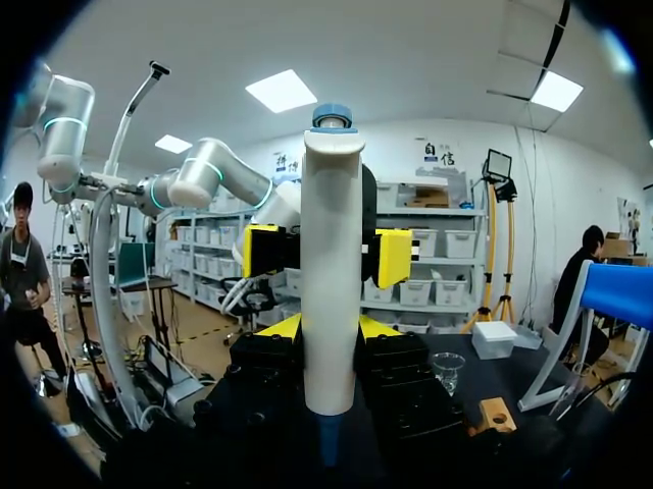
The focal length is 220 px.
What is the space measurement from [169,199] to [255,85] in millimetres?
1943

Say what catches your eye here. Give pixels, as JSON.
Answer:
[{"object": "glass beaker", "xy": [446, 370]}, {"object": "pipette", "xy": [332, 276]}]

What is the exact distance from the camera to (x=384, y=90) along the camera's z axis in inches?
71.16

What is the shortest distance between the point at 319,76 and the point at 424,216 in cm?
178.3

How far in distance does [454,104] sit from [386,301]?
2.245m

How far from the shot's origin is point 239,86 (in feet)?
5.732

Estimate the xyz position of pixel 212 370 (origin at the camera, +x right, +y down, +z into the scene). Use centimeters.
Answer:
(-93.1, 104.6, 127.2)

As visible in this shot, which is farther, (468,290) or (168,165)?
(168,165)

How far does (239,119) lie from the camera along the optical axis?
8.012 ft

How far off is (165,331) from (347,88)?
2.639 metres

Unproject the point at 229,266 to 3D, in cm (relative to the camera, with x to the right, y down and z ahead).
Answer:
(-127.7, 35.8, 248.0)

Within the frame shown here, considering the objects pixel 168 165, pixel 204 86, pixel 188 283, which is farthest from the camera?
pixel 168 165

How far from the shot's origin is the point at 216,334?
192.7cm

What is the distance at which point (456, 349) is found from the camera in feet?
1.546

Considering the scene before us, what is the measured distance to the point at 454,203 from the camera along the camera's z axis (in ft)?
6.662

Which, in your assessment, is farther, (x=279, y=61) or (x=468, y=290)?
(x=468, y=290)

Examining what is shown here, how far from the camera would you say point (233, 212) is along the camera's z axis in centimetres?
242.8

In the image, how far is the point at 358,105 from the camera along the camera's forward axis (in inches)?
84.36
